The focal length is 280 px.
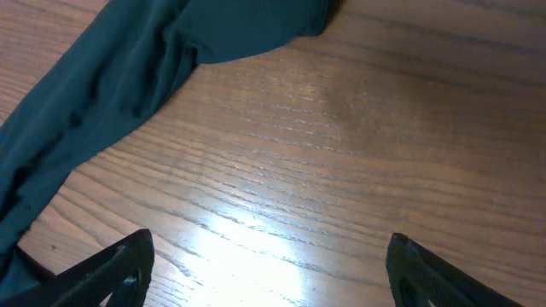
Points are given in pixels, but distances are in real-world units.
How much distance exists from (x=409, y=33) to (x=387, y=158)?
0.263ft

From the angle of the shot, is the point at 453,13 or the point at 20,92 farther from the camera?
the point at 20,92

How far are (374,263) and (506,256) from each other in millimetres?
76

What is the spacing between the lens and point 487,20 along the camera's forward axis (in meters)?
0.16

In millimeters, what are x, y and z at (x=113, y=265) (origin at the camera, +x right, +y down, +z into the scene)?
(-43, 31, 75)

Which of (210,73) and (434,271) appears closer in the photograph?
(434,271)

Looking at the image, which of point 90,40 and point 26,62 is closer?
point 90,40

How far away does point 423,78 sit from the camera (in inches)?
6.82

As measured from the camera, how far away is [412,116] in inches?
6.92

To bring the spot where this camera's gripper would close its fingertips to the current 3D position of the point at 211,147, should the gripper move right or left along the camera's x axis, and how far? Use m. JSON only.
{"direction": "left", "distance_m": 0.045}

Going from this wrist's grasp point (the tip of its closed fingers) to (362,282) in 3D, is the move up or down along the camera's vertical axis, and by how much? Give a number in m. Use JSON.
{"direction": "down", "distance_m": 0.054}

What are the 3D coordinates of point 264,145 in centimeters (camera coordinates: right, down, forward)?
(-0.5, -0.5, 20.1)

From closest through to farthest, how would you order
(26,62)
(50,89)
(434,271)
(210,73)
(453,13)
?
1. (434,271)
2. (453,13)
3. (210,73)
4. (50,89)
5. (26,62)

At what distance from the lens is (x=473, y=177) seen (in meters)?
0.17

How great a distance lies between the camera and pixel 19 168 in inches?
9.72

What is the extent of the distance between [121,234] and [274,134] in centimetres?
16.1

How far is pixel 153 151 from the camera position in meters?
0.23

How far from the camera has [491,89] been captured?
16.4 centimetres

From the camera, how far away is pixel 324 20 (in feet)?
0.60

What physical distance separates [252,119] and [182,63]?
71mm

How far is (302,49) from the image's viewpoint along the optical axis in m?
0.19

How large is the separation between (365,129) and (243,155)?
0.288 feet

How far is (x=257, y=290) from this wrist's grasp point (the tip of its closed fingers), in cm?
13.3

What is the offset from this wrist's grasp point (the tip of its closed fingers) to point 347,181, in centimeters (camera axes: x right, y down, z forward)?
(5.2, -1.5, 9.3)

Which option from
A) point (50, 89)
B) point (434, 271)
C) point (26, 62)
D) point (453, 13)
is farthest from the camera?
point (26, 62)

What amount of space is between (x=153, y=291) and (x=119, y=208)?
0.08 metres

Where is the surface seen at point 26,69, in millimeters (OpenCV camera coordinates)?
(-228, -77, 256)
